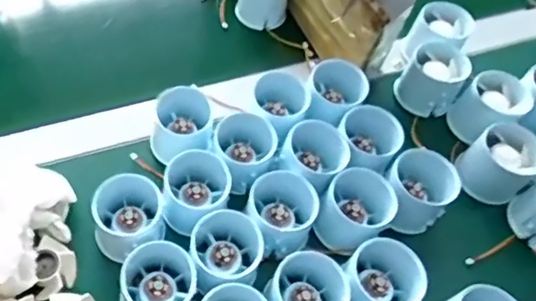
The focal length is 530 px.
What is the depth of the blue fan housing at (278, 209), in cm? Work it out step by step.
Edge pixels: (279, 170), (279, 259)
Real size ≈ 7.1 cm
Size in the image = 259 - 170 = 89 px
Depth = focal length * real size / size in the image = 530 * 7.1 / 89 = 42.3 cm
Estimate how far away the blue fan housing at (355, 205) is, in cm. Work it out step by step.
Edge pixels: (317, 239), (389, 182)
Real size ≈ 7.2 cm
Size in the image = sqrt((389 - 317)^2 + (239 - 182)^2) = 92 px
Depth = focal length * real size / size in the image = 530 * 7.2 / 92 = 41.5 cm
